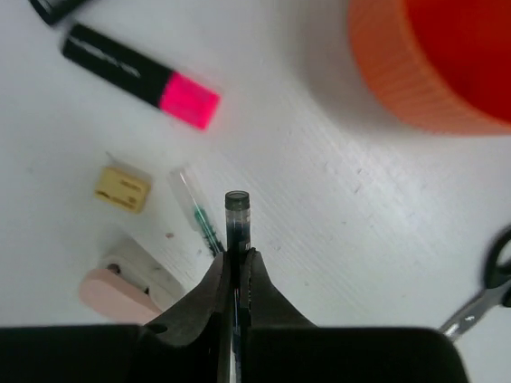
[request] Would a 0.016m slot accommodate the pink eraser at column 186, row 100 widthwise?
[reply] No
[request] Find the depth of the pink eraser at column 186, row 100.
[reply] 0.226m
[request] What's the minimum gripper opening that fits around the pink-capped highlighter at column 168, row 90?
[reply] 0.024m
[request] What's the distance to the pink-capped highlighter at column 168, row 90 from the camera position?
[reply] 0.225m
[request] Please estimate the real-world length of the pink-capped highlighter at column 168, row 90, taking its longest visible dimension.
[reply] 0.102m
